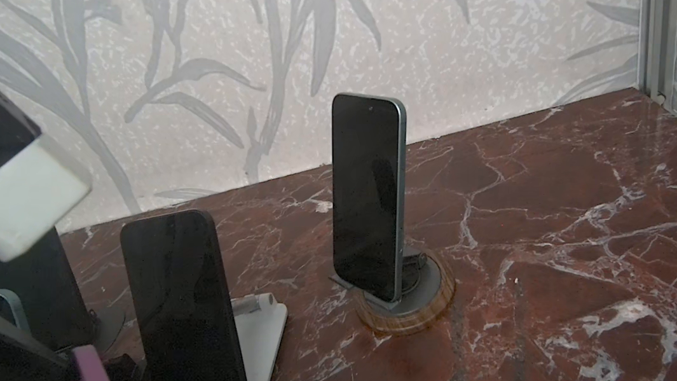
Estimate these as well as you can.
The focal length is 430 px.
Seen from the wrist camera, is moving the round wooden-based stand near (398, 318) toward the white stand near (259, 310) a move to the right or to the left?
Left.
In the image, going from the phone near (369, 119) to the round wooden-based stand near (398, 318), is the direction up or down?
Down.
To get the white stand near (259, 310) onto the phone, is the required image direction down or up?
Up.
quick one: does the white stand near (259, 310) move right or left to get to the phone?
Right.
